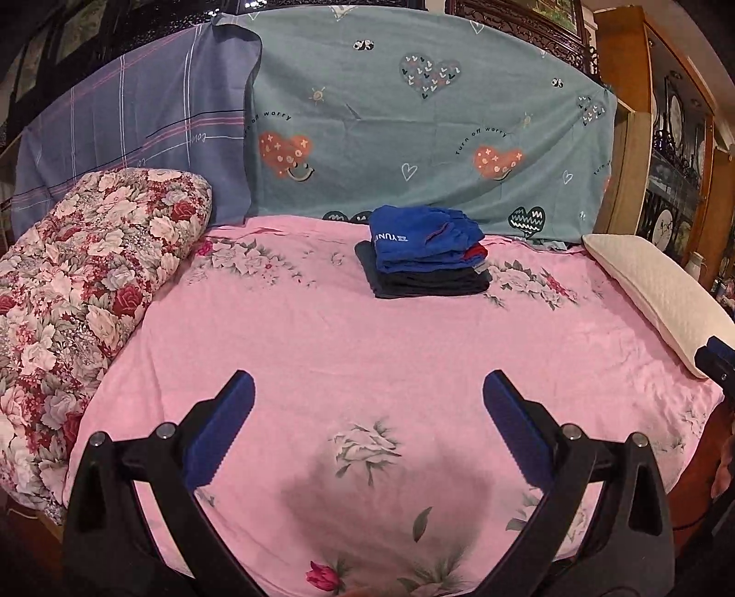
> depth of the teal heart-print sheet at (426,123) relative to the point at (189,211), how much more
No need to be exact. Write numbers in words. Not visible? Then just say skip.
nine centimetres
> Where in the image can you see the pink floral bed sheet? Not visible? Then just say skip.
(348,353)
